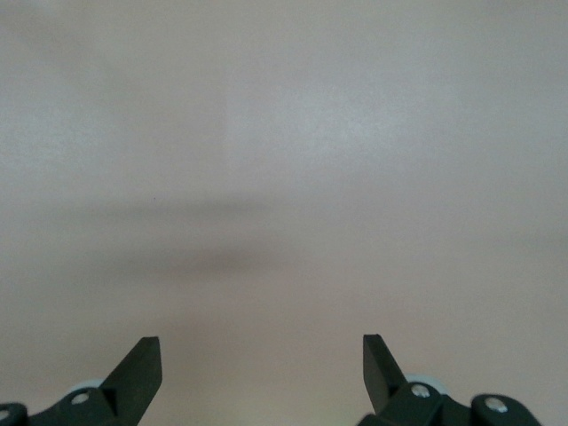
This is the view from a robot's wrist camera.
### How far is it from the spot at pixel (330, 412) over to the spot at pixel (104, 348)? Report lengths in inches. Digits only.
17.8

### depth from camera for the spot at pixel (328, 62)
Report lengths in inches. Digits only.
22.1

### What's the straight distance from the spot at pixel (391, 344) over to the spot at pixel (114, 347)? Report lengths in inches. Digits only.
20.6

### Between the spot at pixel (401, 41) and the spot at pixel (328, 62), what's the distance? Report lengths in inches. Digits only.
4.9

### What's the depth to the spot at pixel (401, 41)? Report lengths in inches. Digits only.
21.9

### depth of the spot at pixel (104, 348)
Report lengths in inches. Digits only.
25.3

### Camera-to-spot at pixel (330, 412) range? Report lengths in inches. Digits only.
26.4

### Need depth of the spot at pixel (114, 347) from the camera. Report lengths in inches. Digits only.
25.3

